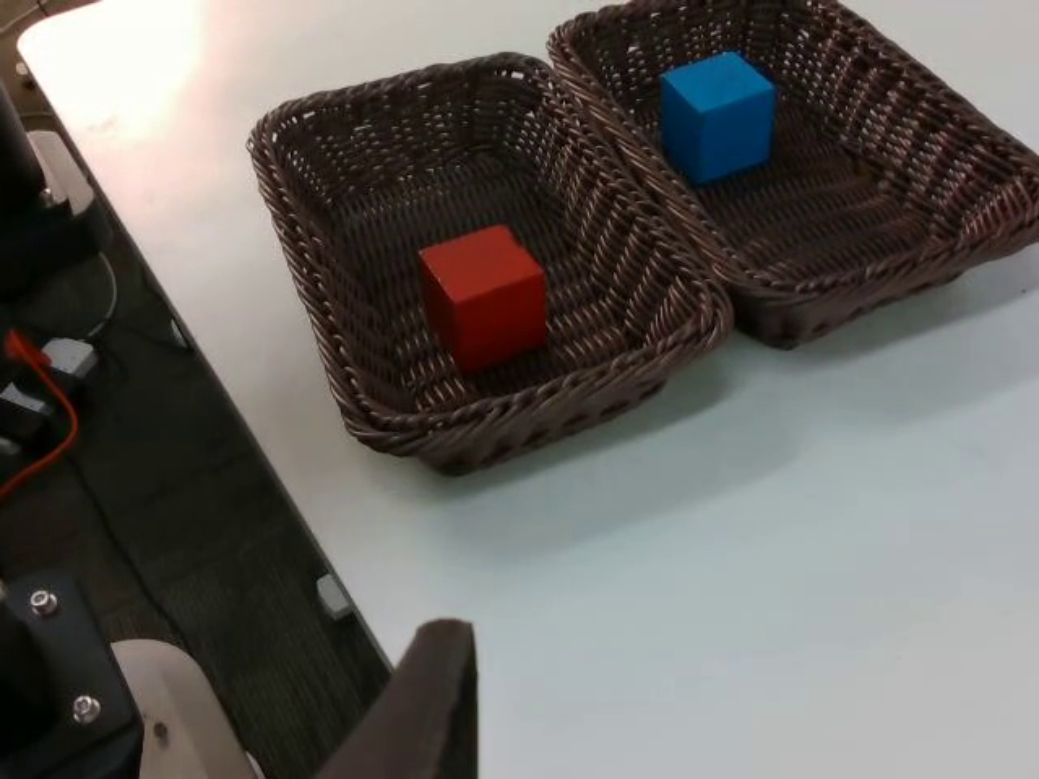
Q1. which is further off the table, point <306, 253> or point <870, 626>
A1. Point <306, 253>

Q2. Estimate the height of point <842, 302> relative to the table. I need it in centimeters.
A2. 5.3 centimetres

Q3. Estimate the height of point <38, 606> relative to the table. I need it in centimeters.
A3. 7.5 centimetres

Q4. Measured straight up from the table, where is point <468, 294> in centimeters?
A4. 5.9 centimetres

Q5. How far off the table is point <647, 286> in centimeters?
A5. 3.6 centimetres

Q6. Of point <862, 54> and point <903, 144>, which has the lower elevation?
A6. Point <903, 144>

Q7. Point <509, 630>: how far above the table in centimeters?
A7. 0.0 centimetres

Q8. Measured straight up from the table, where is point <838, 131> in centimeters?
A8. 1.6 centimetres

